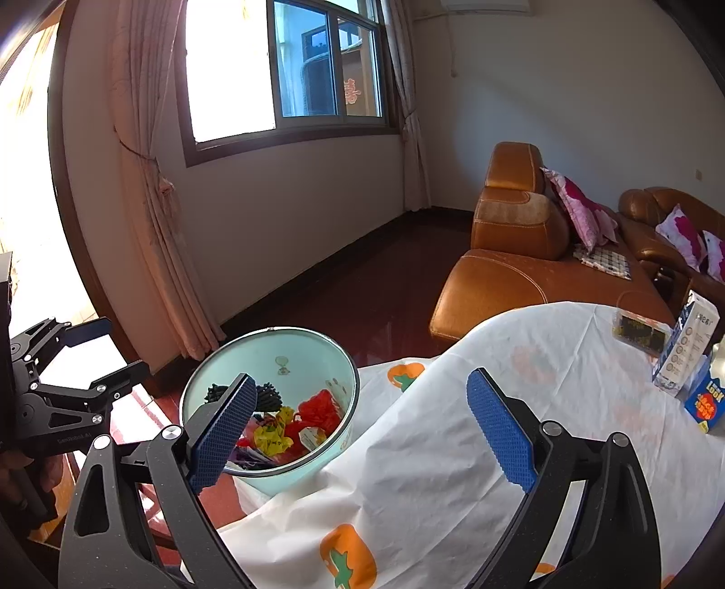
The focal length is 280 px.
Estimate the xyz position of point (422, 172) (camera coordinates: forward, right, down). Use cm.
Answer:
(234.5, 58.4, -114.7)

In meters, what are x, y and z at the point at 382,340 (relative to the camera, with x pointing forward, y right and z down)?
(1.283, 0.107, 0.197)

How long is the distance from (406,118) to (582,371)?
2448mm

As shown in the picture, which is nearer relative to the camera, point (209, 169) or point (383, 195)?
point (209, 169)

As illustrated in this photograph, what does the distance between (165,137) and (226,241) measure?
56.9 cm

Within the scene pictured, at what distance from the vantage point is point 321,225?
1687 millimetres

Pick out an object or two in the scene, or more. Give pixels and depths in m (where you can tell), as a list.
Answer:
- blue box [707,403]
- milk carton [689,349]
- bin [272,349]: 0.397 m
- dark packet [639,331]

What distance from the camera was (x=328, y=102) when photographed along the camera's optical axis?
1.53 meters

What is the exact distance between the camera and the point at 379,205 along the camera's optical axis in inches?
85.11

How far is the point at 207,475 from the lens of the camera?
2.56 inches

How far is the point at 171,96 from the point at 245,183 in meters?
0.57

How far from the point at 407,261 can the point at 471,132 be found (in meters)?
1.42

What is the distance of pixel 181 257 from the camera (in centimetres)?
88.4

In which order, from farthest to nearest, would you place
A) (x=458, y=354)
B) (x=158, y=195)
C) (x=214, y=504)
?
(x=158, y=195)
(x=214, y=504)
(x=458, y=354)

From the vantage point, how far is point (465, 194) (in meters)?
2.40

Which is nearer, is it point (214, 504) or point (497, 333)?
point (497, 333)

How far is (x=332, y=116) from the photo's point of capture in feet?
5.10

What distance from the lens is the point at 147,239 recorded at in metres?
0.76
